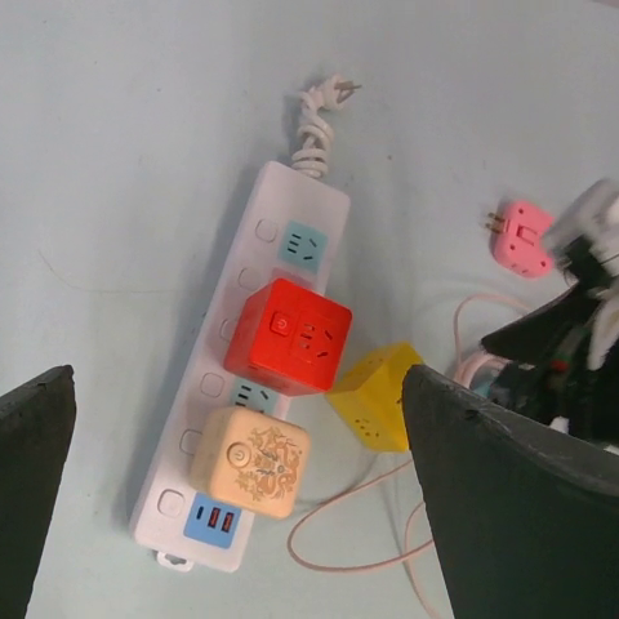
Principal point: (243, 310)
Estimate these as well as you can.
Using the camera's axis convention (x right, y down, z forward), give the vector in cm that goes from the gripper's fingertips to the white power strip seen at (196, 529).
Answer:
(-3.0, 12.6, 21.9)
